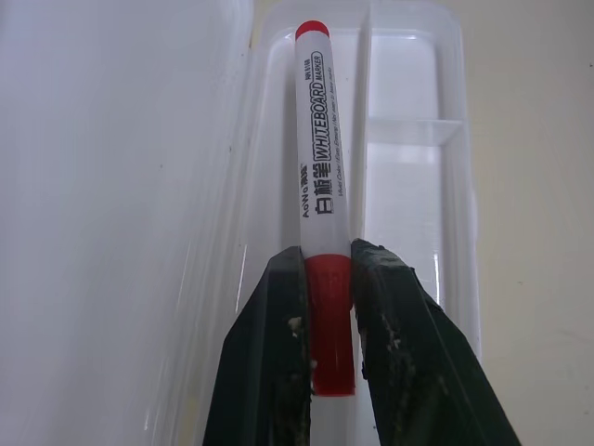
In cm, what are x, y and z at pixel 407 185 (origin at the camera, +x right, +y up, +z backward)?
(4.4, 1.6, -14.7)

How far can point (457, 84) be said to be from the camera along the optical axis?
16.4 centimetres

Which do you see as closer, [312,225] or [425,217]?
[312,225]

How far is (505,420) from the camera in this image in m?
0.054

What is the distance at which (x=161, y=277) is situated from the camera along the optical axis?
0.453 ft

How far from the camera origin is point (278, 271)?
0.081m

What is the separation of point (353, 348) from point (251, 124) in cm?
10.3

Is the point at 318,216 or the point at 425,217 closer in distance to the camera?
the point at 318,216

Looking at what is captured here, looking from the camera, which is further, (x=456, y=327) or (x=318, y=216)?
(x=318, y=216)

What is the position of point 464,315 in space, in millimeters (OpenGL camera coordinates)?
(59, -32, -131)

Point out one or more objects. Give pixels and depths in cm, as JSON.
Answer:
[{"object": "white barrel", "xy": [319, 158], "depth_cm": 10.6}]

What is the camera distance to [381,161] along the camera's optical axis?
0.151 m

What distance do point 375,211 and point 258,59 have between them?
0.088 metres

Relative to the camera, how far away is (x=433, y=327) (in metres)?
0.065

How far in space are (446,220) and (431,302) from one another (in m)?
0.081

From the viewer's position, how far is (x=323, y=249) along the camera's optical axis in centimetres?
9.3

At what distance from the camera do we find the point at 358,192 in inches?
5.84

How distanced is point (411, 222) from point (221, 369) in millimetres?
101
